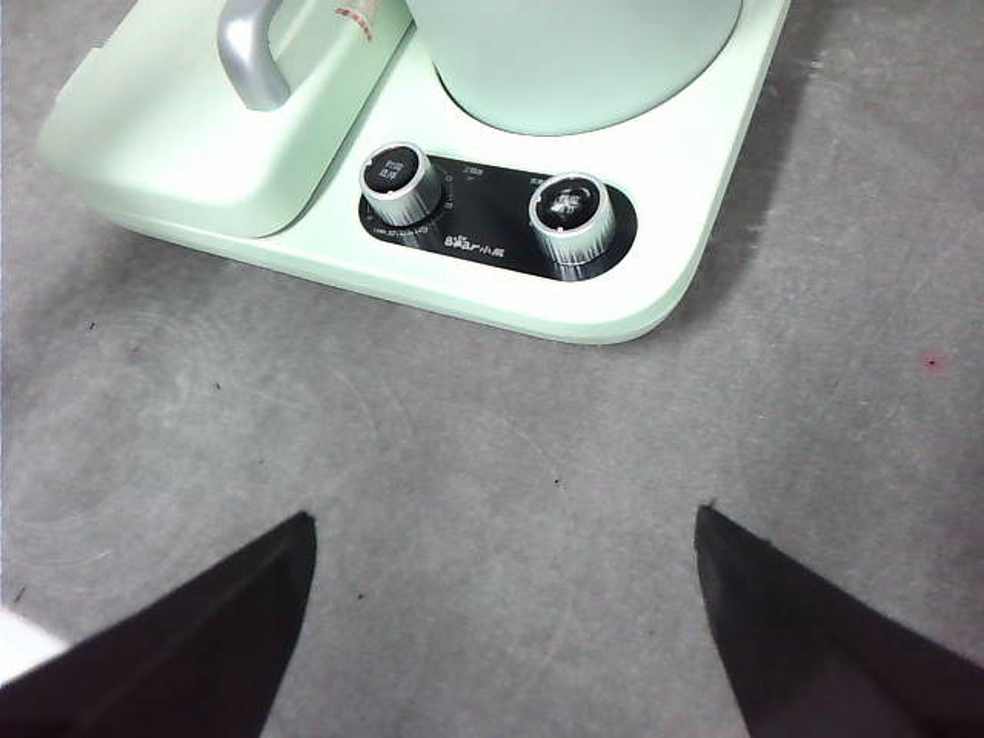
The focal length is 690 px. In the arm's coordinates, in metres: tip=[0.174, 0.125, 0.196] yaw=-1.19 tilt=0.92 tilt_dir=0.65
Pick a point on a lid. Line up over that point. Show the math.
Lid: at (151, 131)
Spot straight below the gripper: (649, 654)
Error right in the image ~ -0.211 m
Error up in the image ~ 0.237 m
Image right, in the arm's axes = (cos(yaw), sin(yaw)) = (cos(-1.19), sin(-1.19)) = (0.372, -0.928)
Image up, in the arm's axes = (-sin(yaw), cos(yaw)) = (0.928, 0.372)
Move = error right * image right + error up * image up = -0.211 * (0.372, -0.928) + 0.237 * (0.928, 0.372) = (0.141, 0.284) m
Goal = tip + move = (0.174, 0.125) + (0.141, 0.284) = (0.315, 0.409) m
Length of the move = sqrt(0.141**2 + 0.284**2) = 0.317 m
Lined up before the move (within 0.02 m)? 0.317 >= 0.02, so no
